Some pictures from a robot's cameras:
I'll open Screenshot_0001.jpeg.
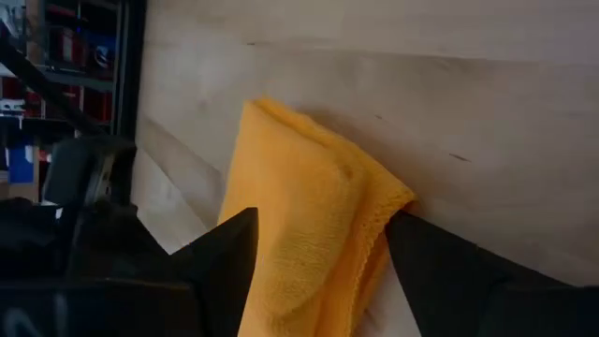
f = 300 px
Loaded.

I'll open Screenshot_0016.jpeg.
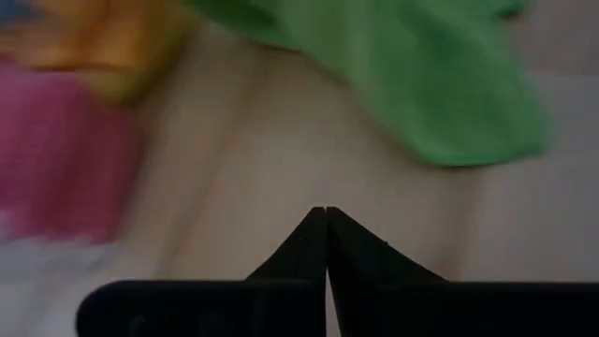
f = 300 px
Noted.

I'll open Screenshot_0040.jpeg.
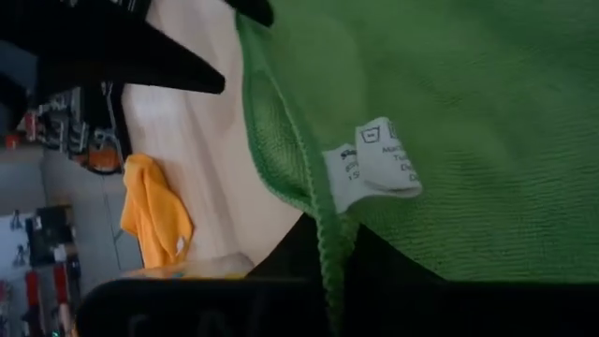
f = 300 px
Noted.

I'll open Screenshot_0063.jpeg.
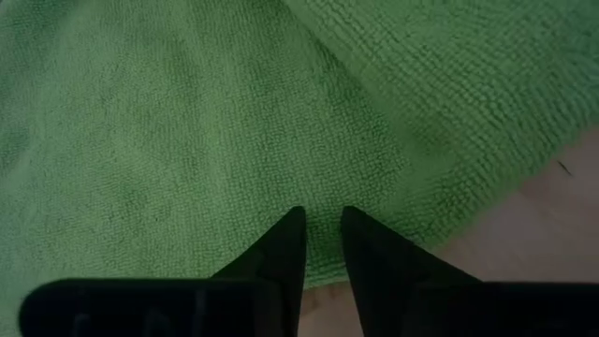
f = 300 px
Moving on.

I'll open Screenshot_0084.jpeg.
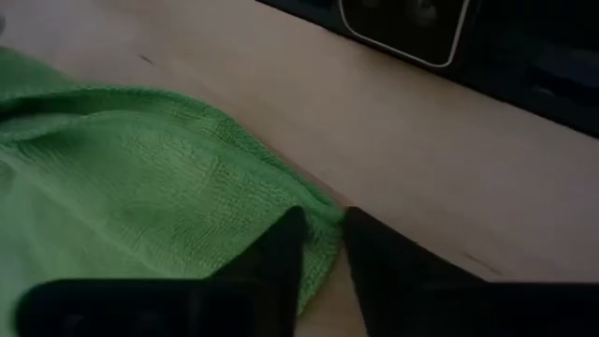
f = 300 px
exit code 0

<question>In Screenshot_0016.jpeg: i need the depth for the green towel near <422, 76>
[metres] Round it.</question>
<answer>approx. 0.13 m</answer>
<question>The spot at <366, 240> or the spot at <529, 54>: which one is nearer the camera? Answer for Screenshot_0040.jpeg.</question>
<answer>the spot at <366, 240></answer>
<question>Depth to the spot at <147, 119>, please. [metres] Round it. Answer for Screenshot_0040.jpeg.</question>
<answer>approx. 0.49 m</answer>
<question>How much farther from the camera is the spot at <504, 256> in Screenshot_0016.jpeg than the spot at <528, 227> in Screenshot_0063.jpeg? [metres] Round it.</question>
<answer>0.02 m</answer>
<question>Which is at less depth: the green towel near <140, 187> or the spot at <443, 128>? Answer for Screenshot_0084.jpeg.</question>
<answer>the spot at <443, 128></answer>
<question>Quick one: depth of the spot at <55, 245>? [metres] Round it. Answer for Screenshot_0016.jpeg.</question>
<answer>approx. 0.20 m</answer>
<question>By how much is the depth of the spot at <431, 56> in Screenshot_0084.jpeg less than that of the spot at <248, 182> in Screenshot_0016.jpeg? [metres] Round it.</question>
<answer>0.07 m</answer>
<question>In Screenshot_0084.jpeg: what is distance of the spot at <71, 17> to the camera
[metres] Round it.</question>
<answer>approx. 0.20 m</answer>
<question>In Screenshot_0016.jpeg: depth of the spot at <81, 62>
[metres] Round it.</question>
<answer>approx. 0.18 m</answer>
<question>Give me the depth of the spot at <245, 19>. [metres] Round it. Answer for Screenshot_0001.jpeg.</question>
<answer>approx. 0.20 m</answer>
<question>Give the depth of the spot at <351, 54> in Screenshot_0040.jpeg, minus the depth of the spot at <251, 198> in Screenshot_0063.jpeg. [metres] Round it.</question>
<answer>0.07 m</answer>
